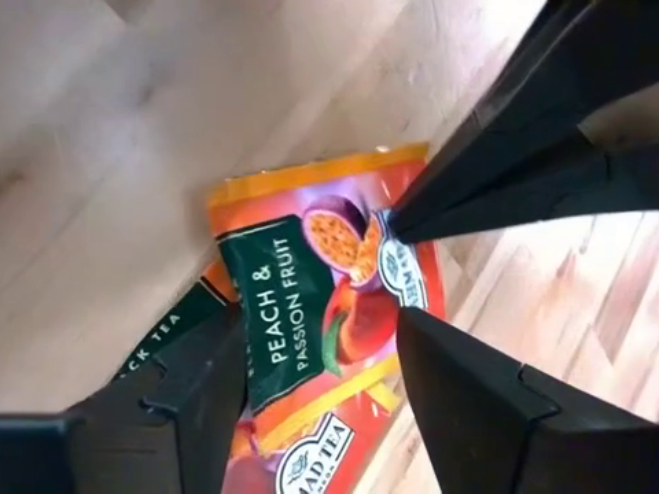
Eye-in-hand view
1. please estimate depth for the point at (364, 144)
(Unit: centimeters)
Approx. 11.9 centimeters
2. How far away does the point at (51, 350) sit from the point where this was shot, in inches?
Approx. 3.1 inches
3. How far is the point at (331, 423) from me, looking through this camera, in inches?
Approx. 4.8 inches
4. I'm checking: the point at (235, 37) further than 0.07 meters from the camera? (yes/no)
Yes
